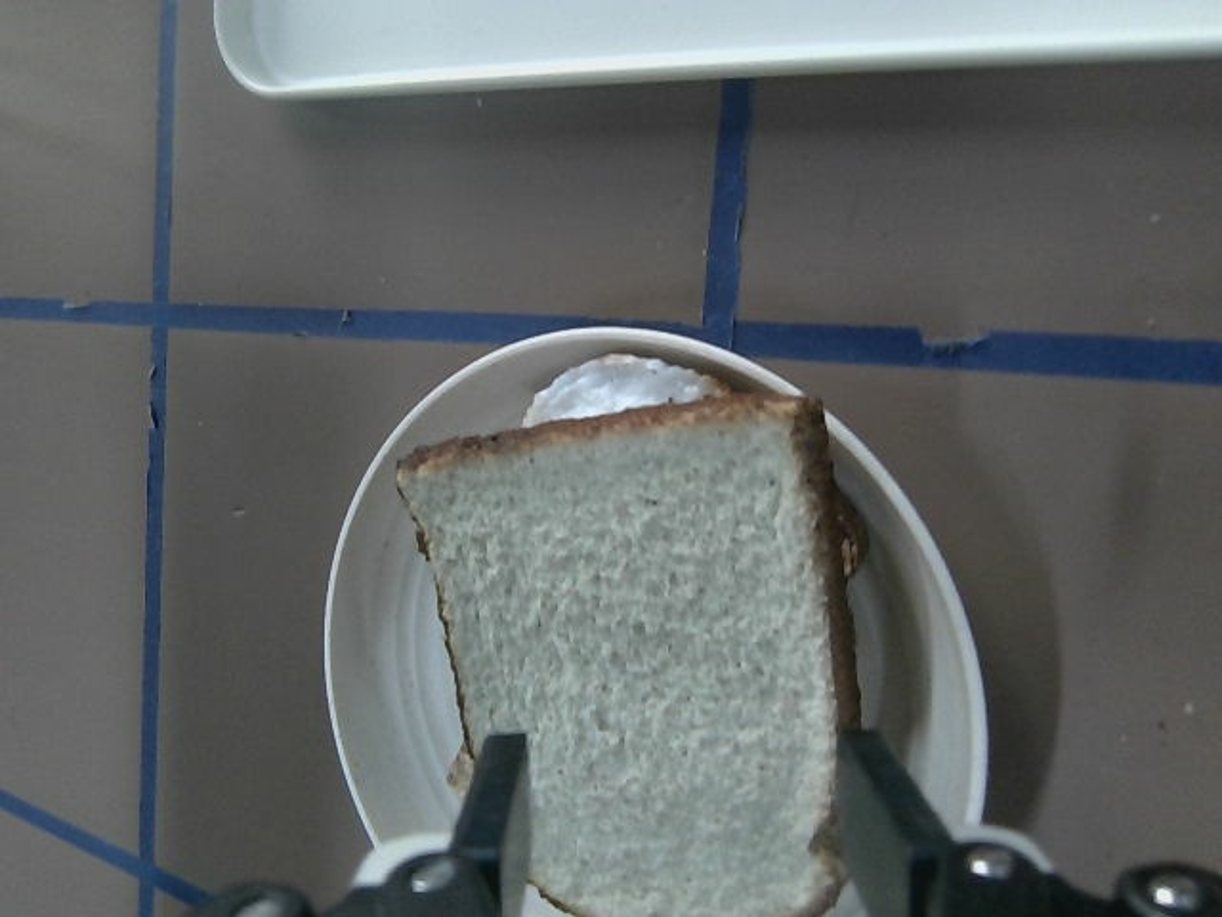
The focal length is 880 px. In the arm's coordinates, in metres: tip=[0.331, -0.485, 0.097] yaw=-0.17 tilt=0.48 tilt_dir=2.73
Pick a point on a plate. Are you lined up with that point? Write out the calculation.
Plate: at (392, 702)
Going straight down, the gripper lands at: (770, 711)
Error right in the image: about -0.135 m
Error up in the image: about -0.018 m
Image right, in the arm's axes = (cos(yaw), sin(yaw)) = (cos(-0.17), sin(-0.17)) = (0.986, -0.169)
Image up, in the arm's axes = (-sin(yaw), cos(yaw)) = (0.169, 0.986)
Move = error right * image right + error up * image up = -0.135 * (0.986, -0.169) + (-0.018) * (0.169, 0.986) = (-0.136, 0.005) m
Target = tip + move = (0.331, -0.485) + (-0.136, 0.005) = (0.195, -0.480) m
Length of the move = sqrt((-0.136)^2 + 0.005^2) = 0.136 m
Lined up (within 0.02 m)? 0.136 >= 0.02, so no
